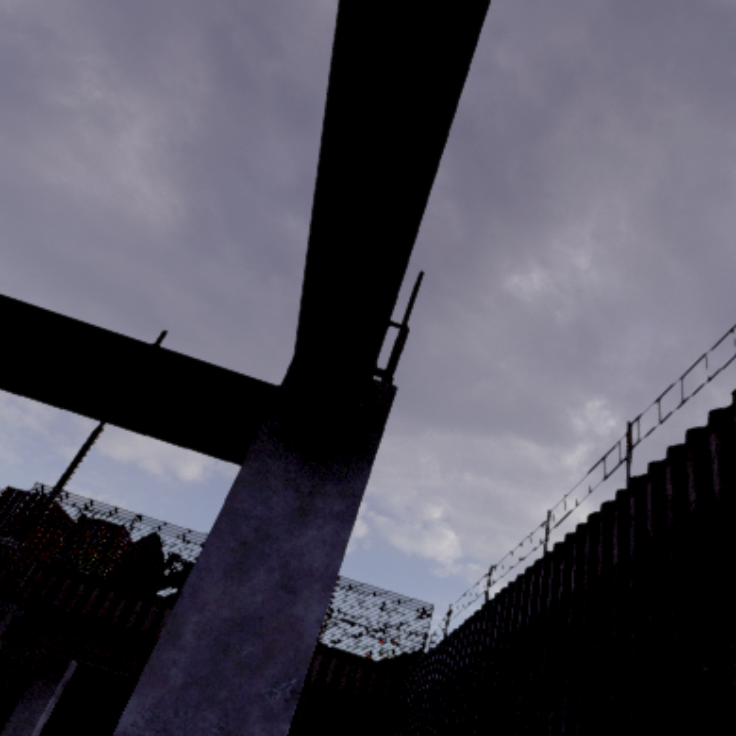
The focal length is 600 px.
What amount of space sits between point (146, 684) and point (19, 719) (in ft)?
51.7

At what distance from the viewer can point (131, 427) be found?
11.5 ft

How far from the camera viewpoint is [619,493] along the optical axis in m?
9.32

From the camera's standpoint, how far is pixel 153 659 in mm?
2503

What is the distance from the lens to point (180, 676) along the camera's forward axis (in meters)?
2.48

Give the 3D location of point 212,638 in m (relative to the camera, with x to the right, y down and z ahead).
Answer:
(-0.62, 1.11, 2.57)

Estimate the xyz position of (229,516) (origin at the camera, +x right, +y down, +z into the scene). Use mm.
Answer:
(-620, 684, 2872)

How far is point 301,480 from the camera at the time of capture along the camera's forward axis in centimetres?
302

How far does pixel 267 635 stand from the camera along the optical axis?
260cm

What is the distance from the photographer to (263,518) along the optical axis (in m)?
2.89

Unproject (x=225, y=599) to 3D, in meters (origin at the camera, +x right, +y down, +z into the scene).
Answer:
(-0.59, 0.98, 2.66)

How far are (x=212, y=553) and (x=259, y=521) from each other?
0.24 meters

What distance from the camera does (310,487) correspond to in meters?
3.01

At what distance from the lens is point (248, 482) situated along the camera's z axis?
2.98 m
